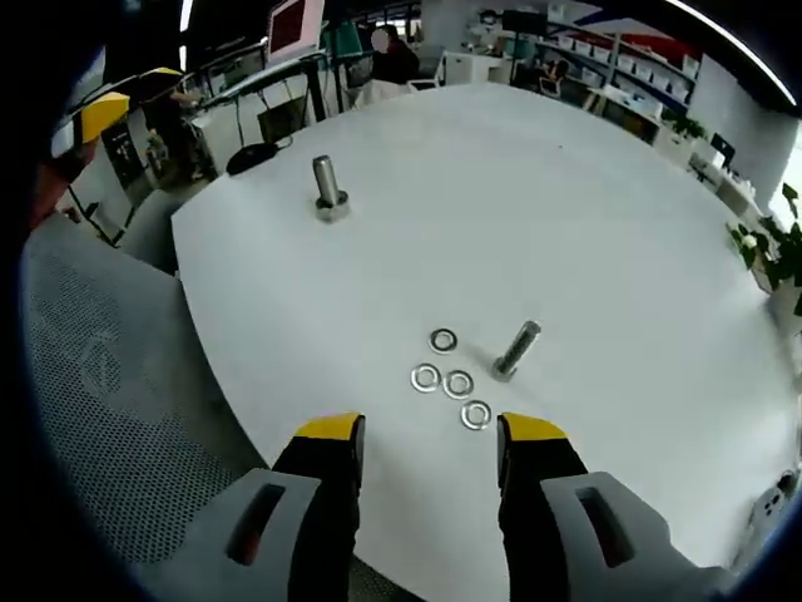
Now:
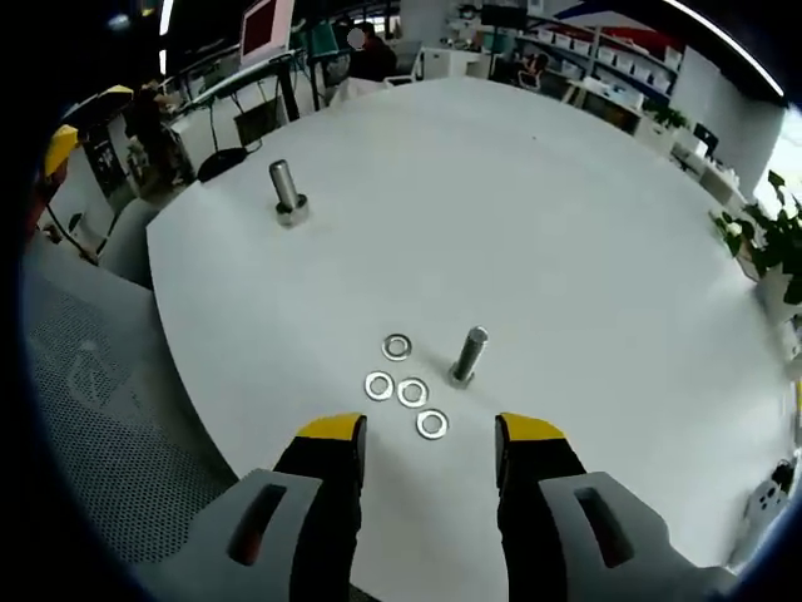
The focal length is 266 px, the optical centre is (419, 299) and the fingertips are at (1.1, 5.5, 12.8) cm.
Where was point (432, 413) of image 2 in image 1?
[476, 405]
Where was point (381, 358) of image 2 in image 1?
[427, 351]
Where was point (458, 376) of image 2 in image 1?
[501, 370]
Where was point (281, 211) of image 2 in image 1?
[321, 206]
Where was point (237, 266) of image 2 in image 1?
[275, 258]
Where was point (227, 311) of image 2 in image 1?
[264, 302]
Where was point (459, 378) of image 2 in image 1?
[502, 371]
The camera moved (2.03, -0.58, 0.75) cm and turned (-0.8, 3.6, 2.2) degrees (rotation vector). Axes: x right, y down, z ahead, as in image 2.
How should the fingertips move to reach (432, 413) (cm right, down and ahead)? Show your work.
In image 1: (476, 405)
Lens distortion: too large to triangulate
Depth by eye ≈ 14.9 cm
Right of the camera ≈ 0.8 cm
Down from the camera ≈ 6.8 cm
From the fingertips = (right, down, depth) − fingertips = (0.8, 6.8, 14.9) − (1.1, 5.5, 12.8) = (-0.3, 1.3, 2.1) cm
Is that point where the fingertips would close? no
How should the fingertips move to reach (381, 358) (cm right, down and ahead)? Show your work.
In image 1: (427, 351)
Lens distortion: small
With the camera's turn undone = (427, 351) rotated by (0.8, -3.6, -2.2) degrees = (412, 347)
Shift in x = 412 − 381 = 31 px
Pixels from centre = 412 − 419 = -7 px
Depth = (focal length × move right − pixels from centre × move ahead) / shift = (266 × 2.03 − (-7) × 0.75) / 31 = (539.98 − (-5.25)) / 31 = 545.23 / 31 = 17.6 cm
Right of the camera = (x − centre x) × depth / focal length = (381 − 419) × 17.6 / 266 = -2.5 cm
Down from the camera = (y − centre y) × depth / focal length = (358 − 299) × 17.6 / 266 = 3.9 cm
From the fingertips = (right, down, depth) − fingertips = (-2.5, 3.9, 17.6) − (1.1, 5.5, 12.8) = (-3.6, -1.6, 4.8) cm
Is that point where the fingertips would close? no
